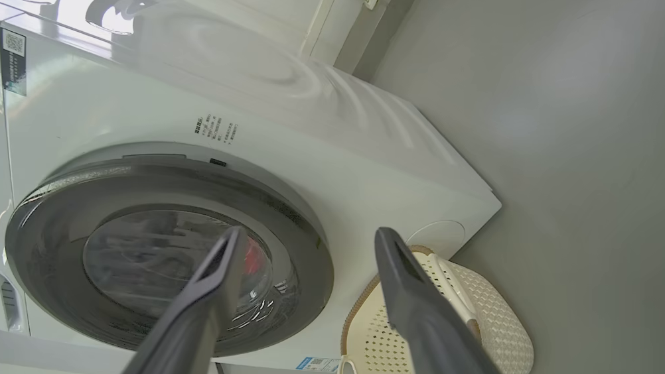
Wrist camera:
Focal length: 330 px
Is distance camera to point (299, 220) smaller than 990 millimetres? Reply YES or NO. YES.
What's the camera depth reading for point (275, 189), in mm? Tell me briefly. Point (275, 189) lies at roughly 401 millimetres from the camera.
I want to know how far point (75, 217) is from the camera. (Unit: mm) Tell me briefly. Along the camera's viewing axis, point (75, 217) is 380 millimetres out.
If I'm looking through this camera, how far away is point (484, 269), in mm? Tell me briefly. Looking through the camera, point (484, 269) is about 567 millimetres away.
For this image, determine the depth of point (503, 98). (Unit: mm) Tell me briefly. From the viewpoint of this photo, point (503, 98) is 630 millimetres away.
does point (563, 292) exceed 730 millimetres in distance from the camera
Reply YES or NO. NO.
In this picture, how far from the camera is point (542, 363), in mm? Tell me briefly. Looking through the camera, point (542, 363) is about 446 millimetres away.
